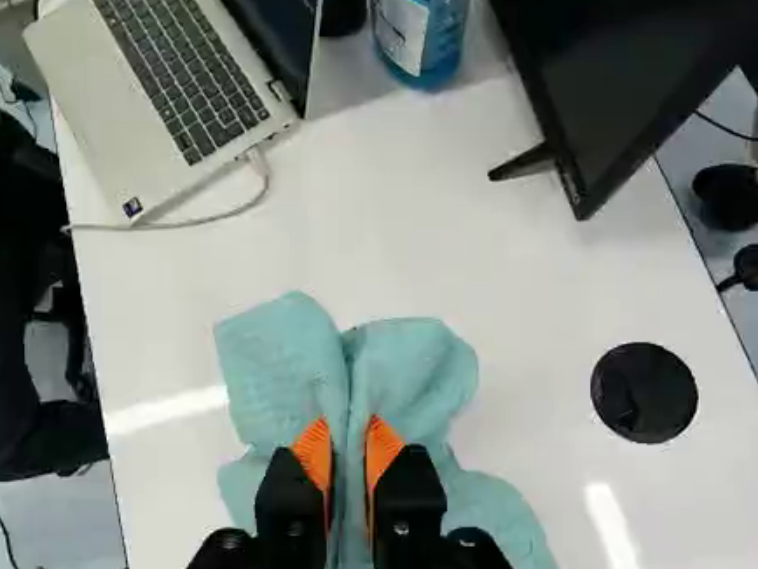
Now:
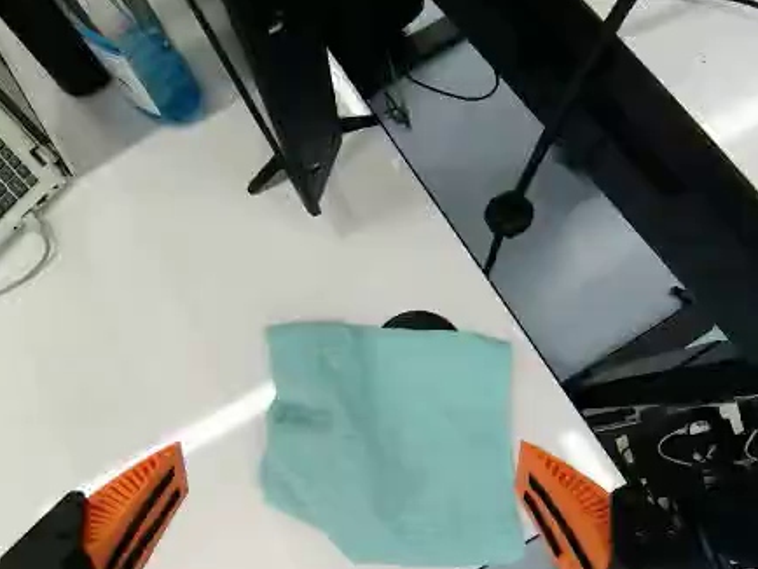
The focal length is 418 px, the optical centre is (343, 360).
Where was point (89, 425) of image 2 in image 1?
hidden
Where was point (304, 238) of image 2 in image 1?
[543, 242]
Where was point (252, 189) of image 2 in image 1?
[493, 176]
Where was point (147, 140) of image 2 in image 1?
[388, 99]
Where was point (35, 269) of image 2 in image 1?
[248, 205]
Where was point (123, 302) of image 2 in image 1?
[335, 261]
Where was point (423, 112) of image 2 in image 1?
hidden
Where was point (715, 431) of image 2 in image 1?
out of view
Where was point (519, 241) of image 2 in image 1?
hidden
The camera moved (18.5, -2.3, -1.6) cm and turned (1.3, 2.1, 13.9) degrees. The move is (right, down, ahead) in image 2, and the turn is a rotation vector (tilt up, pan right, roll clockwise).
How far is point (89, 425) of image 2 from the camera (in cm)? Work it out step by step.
Same point in image 1: hidden, so can't triangulate
Estimated depth ≈ 42.0 cm
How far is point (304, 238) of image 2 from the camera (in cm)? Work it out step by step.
Same point in image 1: (543, 242)
Lens distortion: small
Corrected for the turn = (543, 242) rotated by (-1.3, -2.1, -13.9) degrees = (491, 212)
Parallax in x = 491 − 304 = 187 px
Pixels from centre = 491 − 343 = 148 px
Depth = (focal length × move right − pixels from centre × move ahead) / parallax = (418 × 18.5 − 148 × (-1.6)) / 187 = (7733 − (-236.8)) / 187 = 7969.8 / 187 = 42.6 cm
